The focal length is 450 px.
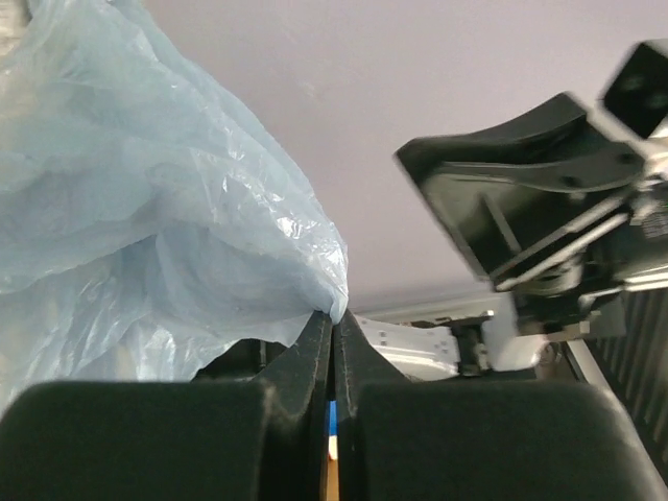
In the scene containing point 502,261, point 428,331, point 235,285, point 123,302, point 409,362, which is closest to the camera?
point 235,285

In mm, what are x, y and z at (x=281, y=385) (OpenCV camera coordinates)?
(-9, 24, 81)

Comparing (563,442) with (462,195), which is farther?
(462,195)

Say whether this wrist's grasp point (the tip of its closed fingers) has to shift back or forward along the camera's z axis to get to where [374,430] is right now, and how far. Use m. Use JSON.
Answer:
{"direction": "back", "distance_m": 0.117}

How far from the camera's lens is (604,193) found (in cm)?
22.4

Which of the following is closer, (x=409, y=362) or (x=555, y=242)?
(x=555, y=242)

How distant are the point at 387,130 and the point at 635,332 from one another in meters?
4.053

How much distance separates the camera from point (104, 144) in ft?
0.470

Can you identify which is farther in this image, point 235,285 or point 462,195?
point 462,195

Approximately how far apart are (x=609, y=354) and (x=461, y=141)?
4.718 m

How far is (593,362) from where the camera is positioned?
4138 mm

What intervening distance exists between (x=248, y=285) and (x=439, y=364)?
0.441 metres

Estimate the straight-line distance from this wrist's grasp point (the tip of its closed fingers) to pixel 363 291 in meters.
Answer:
0.708

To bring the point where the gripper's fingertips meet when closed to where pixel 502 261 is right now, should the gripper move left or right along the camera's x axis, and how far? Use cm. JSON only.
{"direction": "right", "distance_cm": 9.0}

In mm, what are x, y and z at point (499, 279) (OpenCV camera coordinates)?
(91, 16, 244)

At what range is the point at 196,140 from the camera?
13.6 cm

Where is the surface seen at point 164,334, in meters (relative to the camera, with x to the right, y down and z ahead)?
(-0.069, 0.034, 0.184)

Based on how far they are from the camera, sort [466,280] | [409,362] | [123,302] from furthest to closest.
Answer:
[466,280], [409,362], [123,302]

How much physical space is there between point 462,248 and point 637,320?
14.117 feet

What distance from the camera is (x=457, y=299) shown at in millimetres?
828

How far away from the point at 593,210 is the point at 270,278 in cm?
18.0

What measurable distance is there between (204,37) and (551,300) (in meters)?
0.534

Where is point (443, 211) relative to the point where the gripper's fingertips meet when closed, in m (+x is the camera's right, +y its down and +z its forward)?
(0.051, -0.039, 0.062)

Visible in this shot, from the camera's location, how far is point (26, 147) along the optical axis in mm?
147

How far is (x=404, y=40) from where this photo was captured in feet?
1.954

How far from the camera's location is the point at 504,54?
0.600 metres

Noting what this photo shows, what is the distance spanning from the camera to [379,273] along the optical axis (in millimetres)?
826
